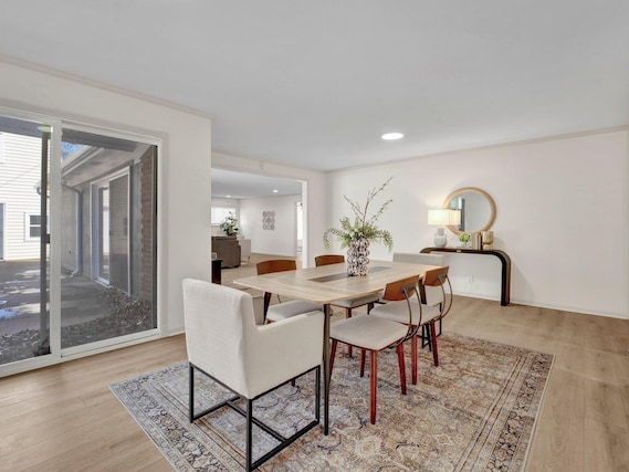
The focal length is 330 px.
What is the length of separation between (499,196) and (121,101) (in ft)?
15.5

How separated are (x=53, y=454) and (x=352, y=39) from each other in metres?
2.78

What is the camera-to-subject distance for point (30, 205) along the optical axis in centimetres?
248

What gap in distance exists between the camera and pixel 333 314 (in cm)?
386

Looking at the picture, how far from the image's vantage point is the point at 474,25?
189 centimetres

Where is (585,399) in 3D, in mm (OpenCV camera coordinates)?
(1735, 1048, 2096)

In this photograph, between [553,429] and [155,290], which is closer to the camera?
[553,429]

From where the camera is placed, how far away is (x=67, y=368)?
2.48m

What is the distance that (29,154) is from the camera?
2.48 metres

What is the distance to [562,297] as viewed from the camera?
4.23 metres

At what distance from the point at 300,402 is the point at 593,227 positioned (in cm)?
416

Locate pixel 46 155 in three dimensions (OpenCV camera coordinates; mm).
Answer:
(-2085, -628, 2531)

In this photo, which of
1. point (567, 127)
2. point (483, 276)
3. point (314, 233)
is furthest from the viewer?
point (314, 233)

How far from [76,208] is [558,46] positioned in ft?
12.2

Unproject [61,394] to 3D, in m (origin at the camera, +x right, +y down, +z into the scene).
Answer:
(-1.65, 1.03, 2.12)

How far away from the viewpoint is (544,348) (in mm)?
2949

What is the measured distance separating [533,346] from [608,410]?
106 centimetres

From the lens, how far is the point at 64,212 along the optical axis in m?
2.59

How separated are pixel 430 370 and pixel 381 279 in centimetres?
83

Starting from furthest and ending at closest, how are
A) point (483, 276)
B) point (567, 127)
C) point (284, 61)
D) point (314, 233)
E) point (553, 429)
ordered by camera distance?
point (314, 233) > point (483, 276) > point (567, 127) > point (284, 61) > point (553, 429)

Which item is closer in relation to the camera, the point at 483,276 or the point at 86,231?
the point at 86,231

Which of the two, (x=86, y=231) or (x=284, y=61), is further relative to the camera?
(x=86, y=231)

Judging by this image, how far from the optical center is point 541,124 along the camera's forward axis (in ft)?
12.1
